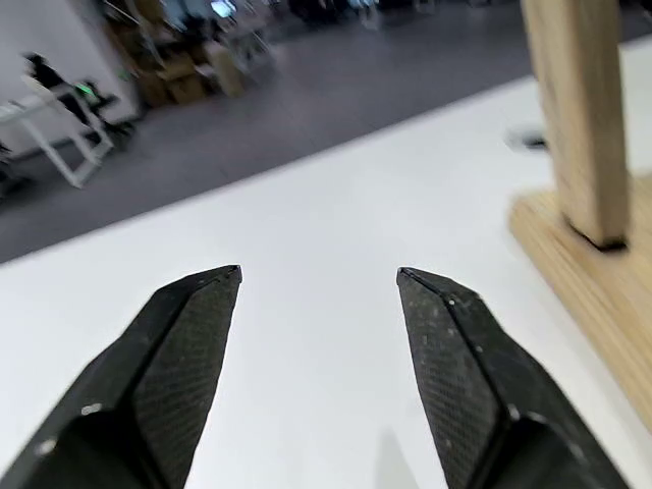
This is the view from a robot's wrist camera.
the depth at the spot at (633, 456)? [m] Tell me briefly. That's 0.122 m.
the depth at the spot at (591, 37)? [m] Tell me briefly. That's 0.123 m.
the depth at the spot at (634, 365)? [m] Tell me briefly. That's 0.128 m.
the depth at the spot at (603, 370)? [m] Tell me briefly. That's 0.150 m.
the depth at the spot at (207, 368)? [m] Tell me briefly. That's 0.077 m.
